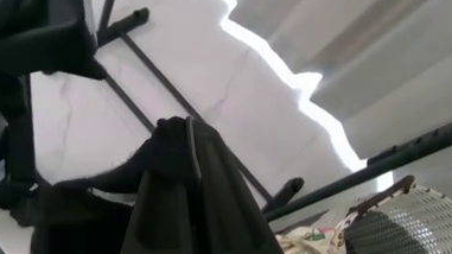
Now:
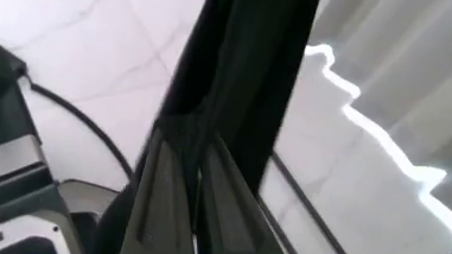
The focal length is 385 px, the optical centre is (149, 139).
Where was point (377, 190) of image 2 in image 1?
[265, 103]
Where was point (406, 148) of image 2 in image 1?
[285, 58]
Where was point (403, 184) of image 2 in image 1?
[286, 94]
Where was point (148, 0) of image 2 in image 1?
out of view
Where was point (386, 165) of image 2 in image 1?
[269, 75]
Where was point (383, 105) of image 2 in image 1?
[260, 14]
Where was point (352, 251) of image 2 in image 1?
[251, 170]
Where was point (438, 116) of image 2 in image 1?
[312, 24]
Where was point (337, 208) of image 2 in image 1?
[231, 131]
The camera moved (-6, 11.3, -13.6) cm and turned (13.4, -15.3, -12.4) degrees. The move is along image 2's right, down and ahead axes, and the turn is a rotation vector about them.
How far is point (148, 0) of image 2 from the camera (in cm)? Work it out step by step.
Same point in image 1: out of view, so can't triangulate
Estimated depth ≈ 160.7 cm
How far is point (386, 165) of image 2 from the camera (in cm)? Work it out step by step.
Same point in image 1: (269, 75)
Lens distortion: small
With the camera's turn undone = (269, 75) rotated by (-13.4, 15.3, 12.4) degrees = (397, 206)
Parallax in y = 206 − 165 = 41 px
Pixels from centre = 206 − 139 = 67 px
Depth = (focal length × move down − pixels from centre × move ahead) / parallax = (385 × 11.3 − 67 × (-13.6)) / 41 = (4350.5 − (-911.2)) / 41 = 5261.7 / 41 = 128.3 cm
